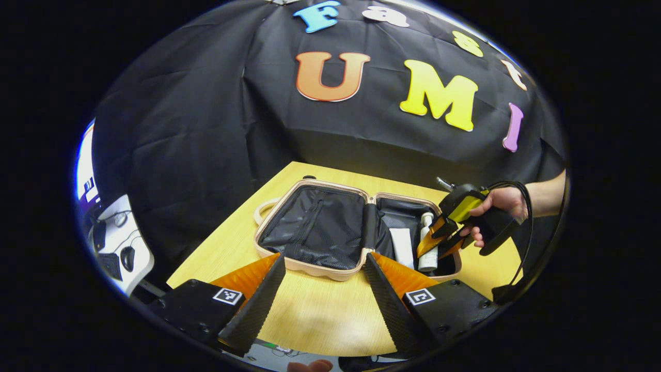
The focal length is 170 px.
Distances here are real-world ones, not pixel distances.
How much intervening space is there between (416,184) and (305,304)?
0.675 meters

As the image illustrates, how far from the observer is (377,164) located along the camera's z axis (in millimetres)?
661

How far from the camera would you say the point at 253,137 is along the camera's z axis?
0.677 meters

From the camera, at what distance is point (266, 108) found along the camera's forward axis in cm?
61.3

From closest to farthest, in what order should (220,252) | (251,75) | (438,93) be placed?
(220,252) < (438,93) < (251,75)

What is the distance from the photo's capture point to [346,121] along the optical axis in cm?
59.0

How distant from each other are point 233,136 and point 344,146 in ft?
1.646

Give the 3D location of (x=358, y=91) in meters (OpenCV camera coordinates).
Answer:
(0.108, -0.414, 0.513)

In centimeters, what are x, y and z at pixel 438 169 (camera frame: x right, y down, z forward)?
(47.4, -9.3, 59.4)

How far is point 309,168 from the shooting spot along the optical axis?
699 mm

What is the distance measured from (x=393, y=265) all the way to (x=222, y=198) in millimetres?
815

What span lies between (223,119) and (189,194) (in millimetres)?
419

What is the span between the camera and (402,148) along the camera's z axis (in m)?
0.593

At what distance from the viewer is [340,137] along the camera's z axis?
632 millimetres

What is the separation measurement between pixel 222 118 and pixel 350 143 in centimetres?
58.4

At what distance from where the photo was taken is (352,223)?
0.363 meters

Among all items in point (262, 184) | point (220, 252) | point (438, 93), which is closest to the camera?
point (220, 252)

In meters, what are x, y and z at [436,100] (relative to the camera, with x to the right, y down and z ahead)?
(0.414, -0.384, 0.444)

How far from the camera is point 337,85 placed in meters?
0.515

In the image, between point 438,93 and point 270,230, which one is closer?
point 270,230

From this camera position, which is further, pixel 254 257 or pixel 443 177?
pixel 443 177

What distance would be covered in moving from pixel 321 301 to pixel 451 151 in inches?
28.79

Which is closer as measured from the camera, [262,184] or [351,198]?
[351,198]
